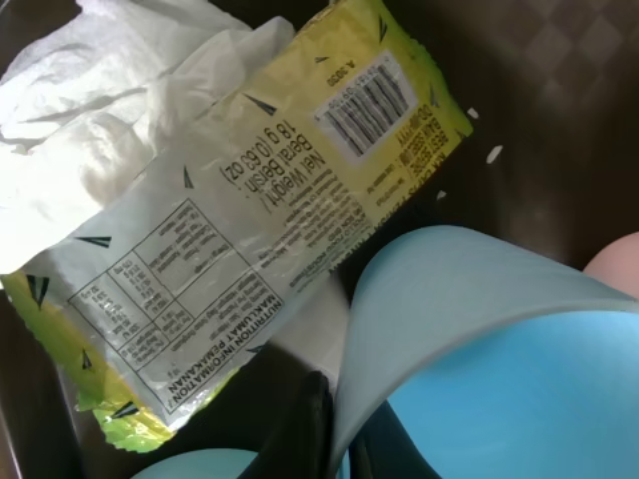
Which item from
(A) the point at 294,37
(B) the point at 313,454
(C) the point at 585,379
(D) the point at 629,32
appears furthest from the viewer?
(D) the point at 629,32

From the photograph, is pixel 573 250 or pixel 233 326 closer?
pixel 233 326

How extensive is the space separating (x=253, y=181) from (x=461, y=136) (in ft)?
0.221

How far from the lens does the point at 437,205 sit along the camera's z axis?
0.143m

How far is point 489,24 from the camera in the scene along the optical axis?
0.440ft

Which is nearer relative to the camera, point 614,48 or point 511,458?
point 511,458

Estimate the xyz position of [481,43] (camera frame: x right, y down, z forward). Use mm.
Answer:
(52, -63, 135)

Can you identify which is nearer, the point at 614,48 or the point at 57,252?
the point at 57,252

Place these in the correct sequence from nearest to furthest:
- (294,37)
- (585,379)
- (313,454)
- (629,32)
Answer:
1. (313,454)
2. (585,379)
3. (294,37)
4. (629,32)

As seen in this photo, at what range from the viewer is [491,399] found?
108mm

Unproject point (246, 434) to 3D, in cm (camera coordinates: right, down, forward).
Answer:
(-2.6, 7.1, 15.9)

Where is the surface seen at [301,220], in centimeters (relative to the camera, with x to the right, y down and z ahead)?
(-0.4, -0.5, 10.6)

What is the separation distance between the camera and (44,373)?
0.156 metres

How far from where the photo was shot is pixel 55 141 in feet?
0.393

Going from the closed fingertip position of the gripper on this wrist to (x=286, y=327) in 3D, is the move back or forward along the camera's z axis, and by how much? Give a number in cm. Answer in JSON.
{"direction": "forward", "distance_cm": 5.7}

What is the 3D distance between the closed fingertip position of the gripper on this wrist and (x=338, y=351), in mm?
58

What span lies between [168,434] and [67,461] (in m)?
0.093

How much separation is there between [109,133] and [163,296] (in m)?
0.052

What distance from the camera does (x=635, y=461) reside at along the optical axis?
0.246ft

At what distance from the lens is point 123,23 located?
12.3 cm

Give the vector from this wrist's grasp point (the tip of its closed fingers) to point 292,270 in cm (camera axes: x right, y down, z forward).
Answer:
(-1.0, -2.6, 1.0)

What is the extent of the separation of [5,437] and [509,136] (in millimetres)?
207

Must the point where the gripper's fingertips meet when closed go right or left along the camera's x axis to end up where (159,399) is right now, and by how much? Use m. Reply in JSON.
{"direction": "left", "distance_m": 0.039}

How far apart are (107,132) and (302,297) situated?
7.1 cm

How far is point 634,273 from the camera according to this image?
0.471ft

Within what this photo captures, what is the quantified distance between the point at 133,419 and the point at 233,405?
0.063 meters

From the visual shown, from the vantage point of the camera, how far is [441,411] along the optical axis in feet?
0.378
